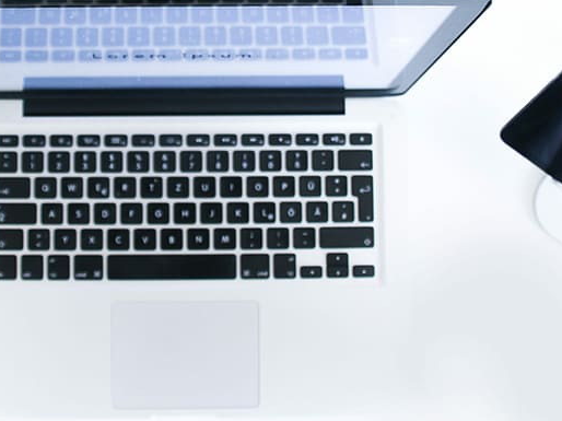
**How far off is the laptop screen @ (182, 42) from whoever took this picture (cm)? Round it.**
62

**How far does the camera sit from the black keyboard key @ (172, 266) (cm)? Round it.**
66

**Depth reading at the laptop (cm)? Round it.**
66

**the depth at the laptop keyboard (cm)? Round it.**
66

**At what distance from the camera does pixel (223, 153) appear (cm)? Round it.**
66

**Estimate the distance from the camera to pixel (67, 179). Answer in cm. Round it.**
66

**What's the depth to pixel (560, 112) (cm)? Round it.**
64

